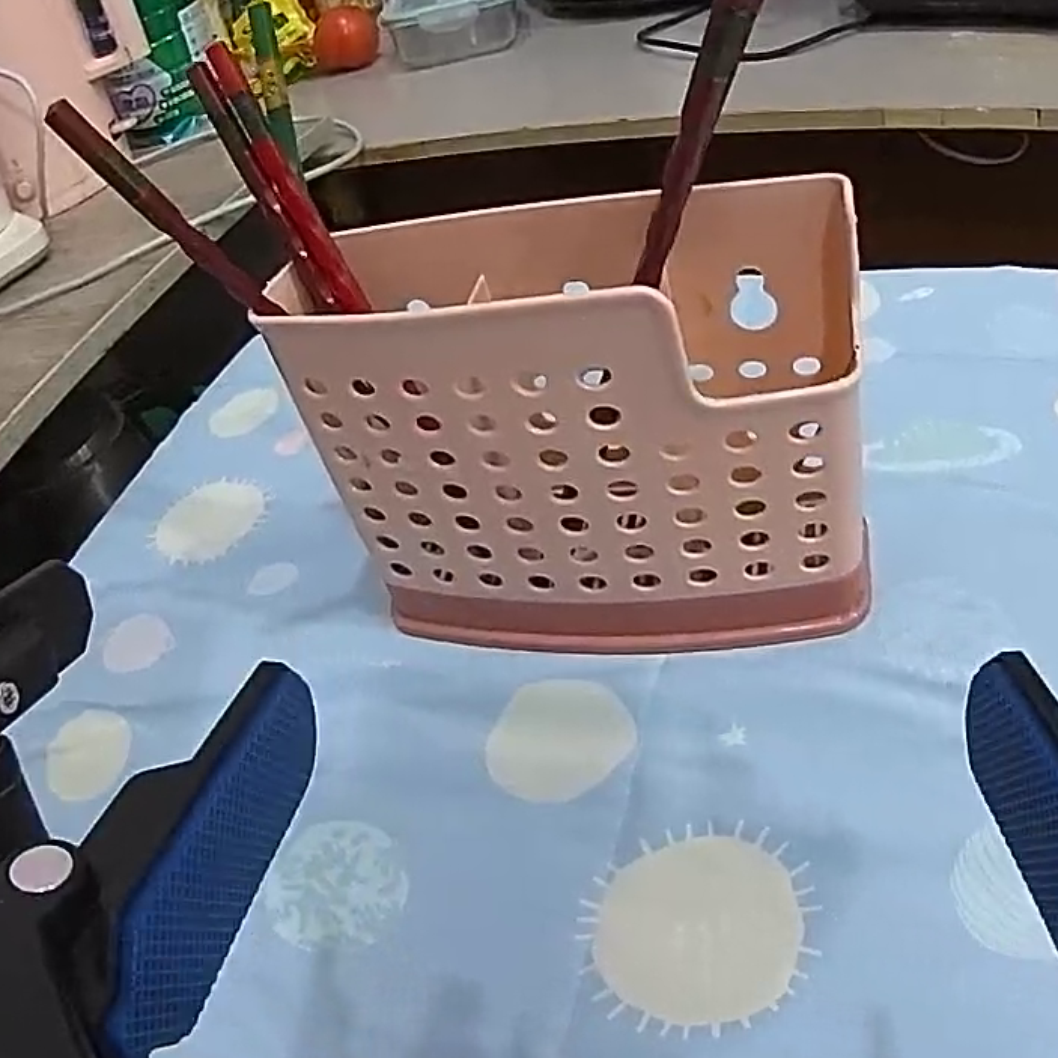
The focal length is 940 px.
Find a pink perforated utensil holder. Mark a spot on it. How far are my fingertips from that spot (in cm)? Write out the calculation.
Where the fingertips would meet: at (651, 685), depth ≈ 12.9 cm
Pink perforated utensil holder: at (574, 458), depth ≈ 28.3 cm
Ahead = object depth − fingertip depth = 28.3 − 12.9 = 15.4 cm
Right of the fingertips ≈ -2.2 cm
Down from the fingertips ≈ -2.7 cm
Total distance = √(ahead² + right² + down²) = √(15.4² + (-2.2)² + (-2.7)²) = 15.8 cm
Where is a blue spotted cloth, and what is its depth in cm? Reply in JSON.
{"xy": [640, 1009], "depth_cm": 22.8}
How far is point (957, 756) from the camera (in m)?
0.271
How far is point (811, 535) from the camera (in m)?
0.302
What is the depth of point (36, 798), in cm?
30.6
